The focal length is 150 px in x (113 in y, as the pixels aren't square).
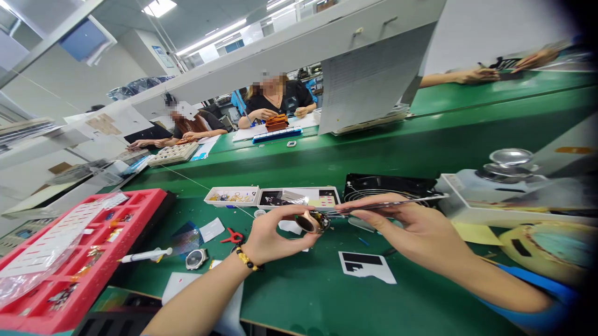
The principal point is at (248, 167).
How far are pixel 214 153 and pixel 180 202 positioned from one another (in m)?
0.43

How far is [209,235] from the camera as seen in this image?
1.301ft

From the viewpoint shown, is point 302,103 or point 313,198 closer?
point 313,198

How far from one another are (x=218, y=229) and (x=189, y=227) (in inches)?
4.24

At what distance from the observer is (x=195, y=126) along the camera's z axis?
119.6 cm

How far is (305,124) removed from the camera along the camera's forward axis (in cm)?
77.3

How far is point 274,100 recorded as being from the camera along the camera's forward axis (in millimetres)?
983

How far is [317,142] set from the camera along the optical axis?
24.96 inches

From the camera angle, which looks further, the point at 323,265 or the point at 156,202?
the point at 156,202

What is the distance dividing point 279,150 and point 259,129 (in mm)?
387

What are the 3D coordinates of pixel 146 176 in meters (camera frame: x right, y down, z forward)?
(-0.708, 0.083, 1.011)

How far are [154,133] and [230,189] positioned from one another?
4.332ft

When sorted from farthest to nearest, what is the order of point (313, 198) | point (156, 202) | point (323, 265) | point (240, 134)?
point (240, 134) → point (156, 202) → point (313, 198) → point (323, 265)

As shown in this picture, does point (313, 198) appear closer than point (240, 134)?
Yes

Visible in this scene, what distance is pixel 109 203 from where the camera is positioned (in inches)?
18.54

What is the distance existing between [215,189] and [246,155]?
0.30 meters

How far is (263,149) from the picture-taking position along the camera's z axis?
0.73 metres

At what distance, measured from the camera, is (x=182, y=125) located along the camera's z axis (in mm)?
1258

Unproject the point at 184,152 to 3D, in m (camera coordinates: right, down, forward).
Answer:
(-0.398, -0.123, 0.911)

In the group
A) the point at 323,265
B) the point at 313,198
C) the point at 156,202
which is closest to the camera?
the point at 323,265

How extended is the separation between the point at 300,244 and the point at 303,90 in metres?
1.09

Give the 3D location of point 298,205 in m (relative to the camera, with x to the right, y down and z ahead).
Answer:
(0.080, 0.081, 0.232)

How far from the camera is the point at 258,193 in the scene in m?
0.42
